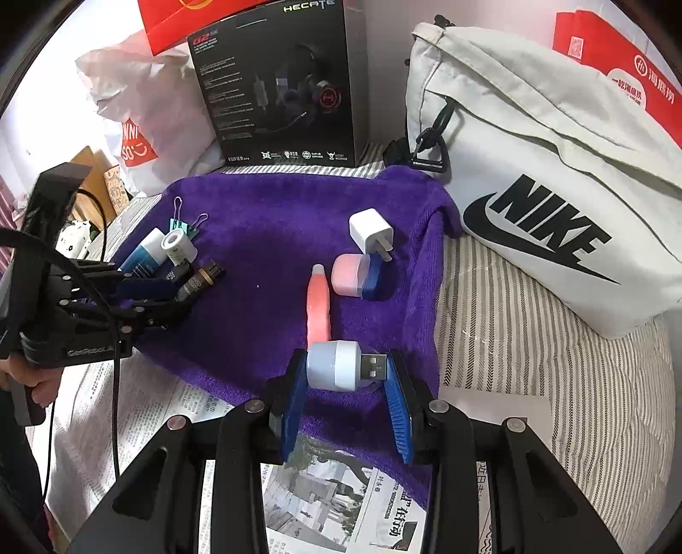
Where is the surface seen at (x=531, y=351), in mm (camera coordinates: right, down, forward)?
(142, 47, 161)

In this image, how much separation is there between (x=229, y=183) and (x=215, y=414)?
24.3cm

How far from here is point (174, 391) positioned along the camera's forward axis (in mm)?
164

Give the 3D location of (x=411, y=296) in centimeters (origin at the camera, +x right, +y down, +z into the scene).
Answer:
(4.3, 0.5, 17.1)

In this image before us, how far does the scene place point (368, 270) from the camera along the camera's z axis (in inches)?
7.26

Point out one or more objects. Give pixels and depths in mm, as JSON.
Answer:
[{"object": "white bag", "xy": [532, 191], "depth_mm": 140}, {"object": "pink-and-blue cap", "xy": [352, 276], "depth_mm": 185}, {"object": "pink tube", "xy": [318, 307], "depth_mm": 180}, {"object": "white charger plug", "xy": [370, 232], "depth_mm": 198}, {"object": "small pale USB lamp", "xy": [334, 364], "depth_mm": 106}, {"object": "black box", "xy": [277, 85], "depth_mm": 230}]

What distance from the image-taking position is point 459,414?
0.234ft

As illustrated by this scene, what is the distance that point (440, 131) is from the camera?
16.5 cm

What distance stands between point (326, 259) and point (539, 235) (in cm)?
17.4

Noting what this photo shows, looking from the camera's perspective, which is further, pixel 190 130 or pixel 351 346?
pixel 190 130

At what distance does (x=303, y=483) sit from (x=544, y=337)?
20.7 centimetres

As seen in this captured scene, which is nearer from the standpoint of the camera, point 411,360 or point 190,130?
point 411,360

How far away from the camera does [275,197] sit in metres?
0.259

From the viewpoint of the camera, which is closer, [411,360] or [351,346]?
[351,346]

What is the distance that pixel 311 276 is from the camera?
0.648 ft

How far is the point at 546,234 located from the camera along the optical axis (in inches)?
5.87

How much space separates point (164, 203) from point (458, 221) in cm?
34.1

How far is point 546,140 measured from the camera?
124 mm
